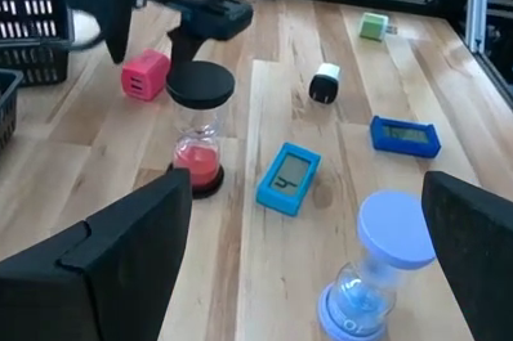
### Is the target, the black cap near (199,80), left or right of where the fingers are?
That's left.

### By how much should the gripper move forward to bring its tips level with the black cap near (199,80)?
18.0 centimetres ahead.

